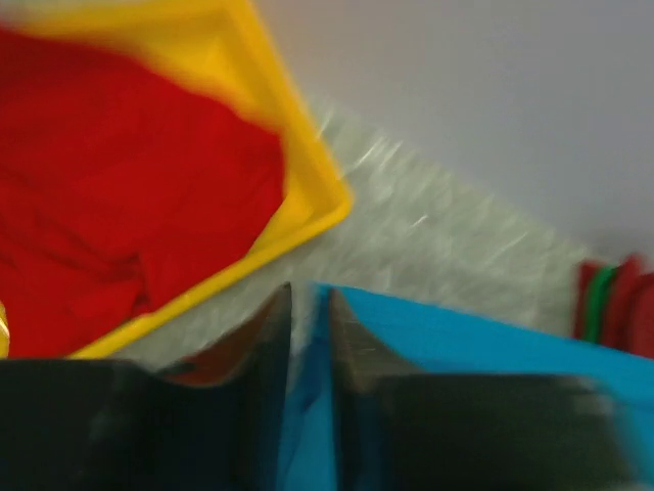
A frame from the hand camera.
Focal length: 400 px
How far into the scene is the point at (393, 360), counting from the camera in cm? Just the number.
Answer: 8.3
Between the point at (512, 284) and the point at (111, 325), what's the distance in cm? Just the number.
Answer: 54.3
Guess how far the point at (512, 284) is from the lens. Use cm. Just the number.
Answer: 60.7
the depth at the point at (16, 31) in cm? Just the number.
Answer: 28.8
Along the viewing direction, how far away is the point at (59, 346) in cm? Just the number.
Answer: 29.4
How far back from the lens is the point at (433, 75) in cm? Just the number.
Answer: 42.0
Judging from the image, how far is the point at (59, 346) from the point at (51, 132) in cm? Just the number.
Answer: 17.0
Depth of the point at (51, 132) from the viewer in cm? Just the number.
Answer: 32.0
